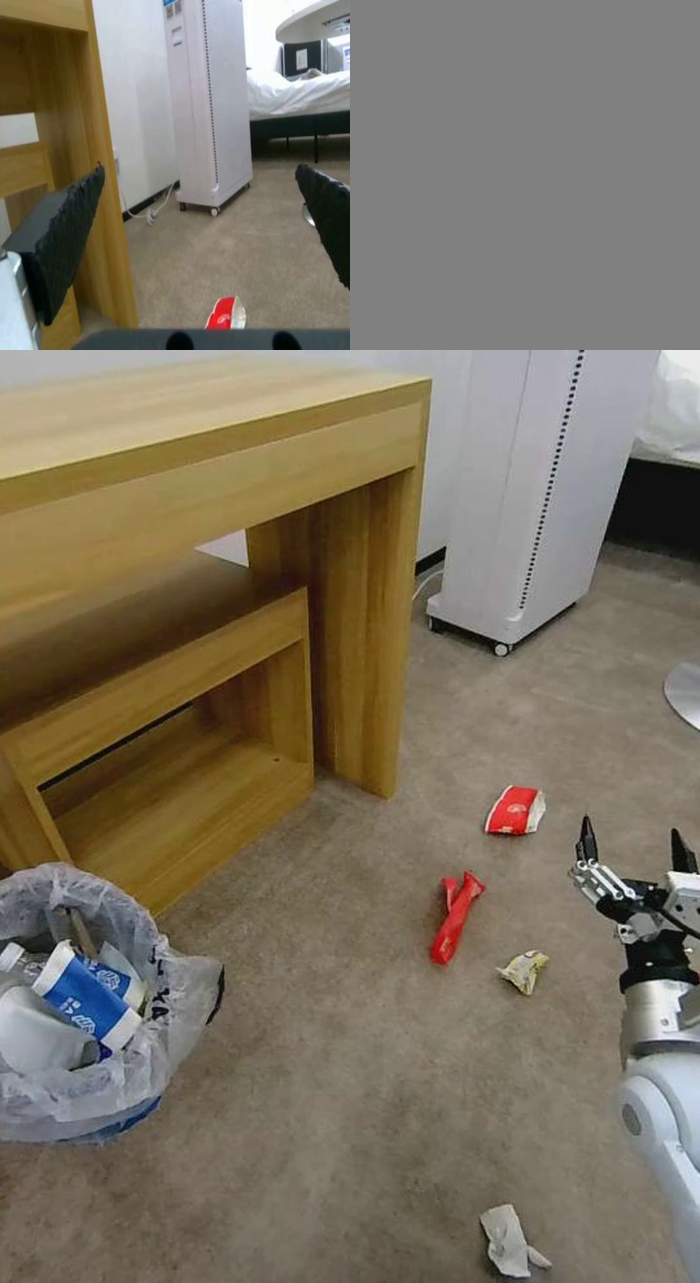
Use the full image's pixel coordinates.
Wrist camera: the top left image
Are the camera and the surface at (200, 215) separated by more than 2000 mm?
no
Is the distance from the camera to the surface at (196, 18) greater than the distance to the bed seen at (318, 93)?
no
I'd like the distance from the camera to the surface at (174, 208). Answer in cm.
Looks like 149.8 cm.
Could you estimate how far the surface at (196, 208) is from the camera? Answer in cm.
It's 143.1 cm away.
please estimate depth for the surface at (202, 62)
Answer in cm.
113.2 cm or so.
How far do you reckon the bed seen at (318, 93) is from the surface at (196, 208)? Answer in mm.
Roughly 1197 mm.
